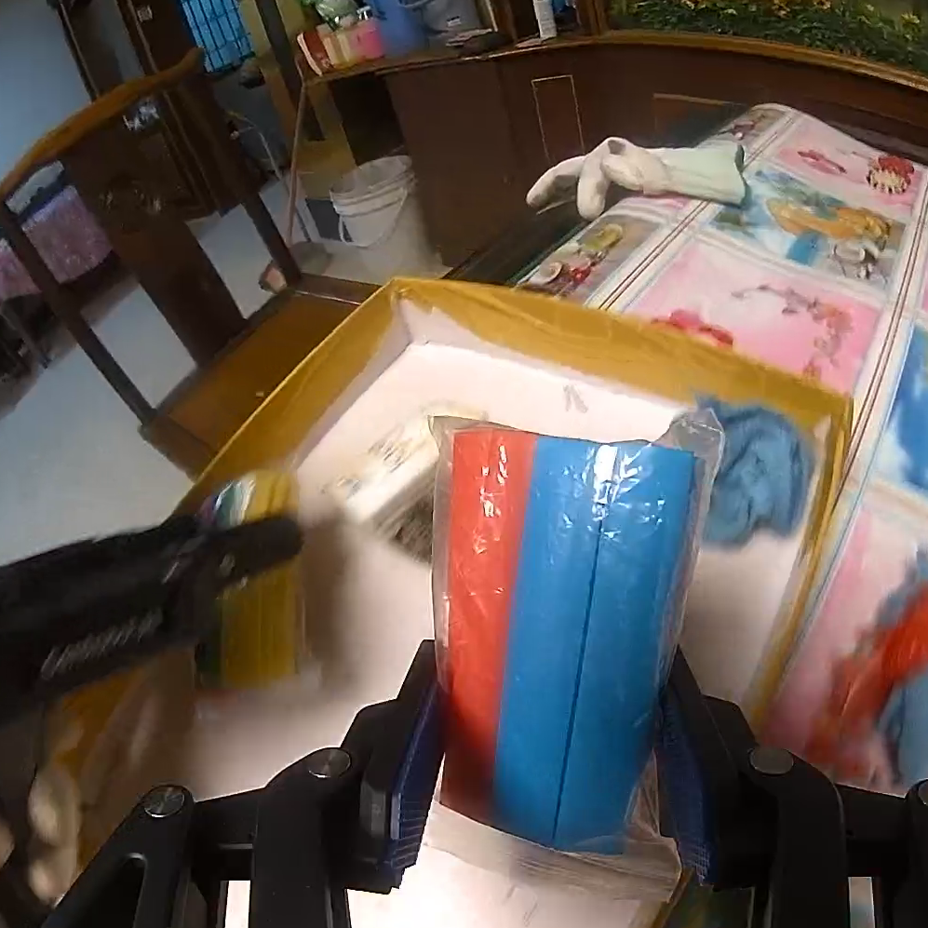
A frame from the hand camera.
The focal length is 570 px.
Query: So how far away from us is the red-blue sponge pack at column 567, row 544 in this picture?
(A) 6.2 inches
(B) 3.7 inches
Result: (B) 3.7 inches
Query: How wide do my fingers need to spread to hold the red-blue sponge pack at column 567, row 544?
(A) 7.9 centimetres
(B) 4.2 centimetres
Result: (B) 4.2 centimetres
